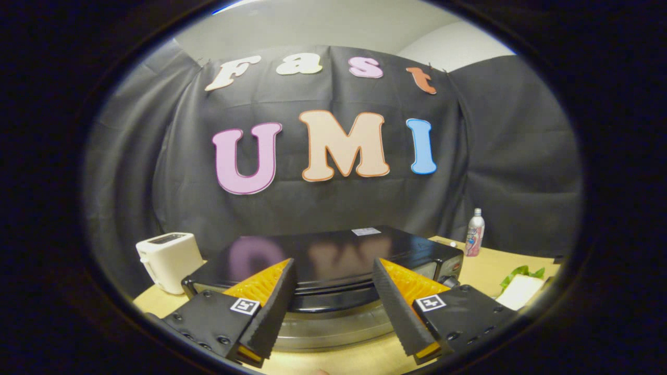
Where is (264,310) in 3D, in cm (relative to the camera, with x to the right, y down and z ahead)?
(-3.9, 7.2, 6.5)

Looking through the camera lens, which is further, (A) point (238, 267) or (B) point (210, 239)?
(B) point (210, 239)

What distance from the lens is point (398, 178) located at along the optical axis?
0.742 m

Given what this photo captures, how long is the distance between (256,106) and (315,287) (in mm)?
789

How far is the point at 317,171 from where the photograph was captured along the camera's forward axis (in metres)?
0.665

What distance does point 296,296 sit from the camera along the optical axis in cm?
13.1

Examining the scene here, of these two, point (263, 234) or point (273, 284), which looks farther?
point (263, 234)

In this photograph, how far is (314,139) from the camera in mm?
657

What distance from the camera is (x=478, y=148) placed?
740mm

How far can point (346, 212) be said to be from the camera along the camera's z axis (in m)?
0.696

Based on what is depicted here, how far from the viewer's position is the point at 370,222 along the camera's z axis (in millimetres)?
720

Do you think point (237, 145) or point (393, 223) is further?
point (393, 223)

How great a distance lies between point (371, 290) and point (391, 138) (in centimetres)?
75.0

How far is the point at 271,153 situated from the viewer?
24.66 inches

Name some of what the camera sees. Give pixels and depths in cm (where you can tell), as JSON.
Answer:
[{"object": "closed toaster oven", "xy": [334, 260], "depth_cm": 20.3}, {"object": "bench", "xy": [485, 270]}]

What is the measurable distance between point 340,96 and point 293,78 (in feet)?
0.852

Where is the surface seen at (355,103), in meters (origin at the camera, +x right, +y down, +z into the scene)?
(0.086, -0.484, 0.689)

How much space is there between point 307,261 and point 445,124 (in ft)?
3.590
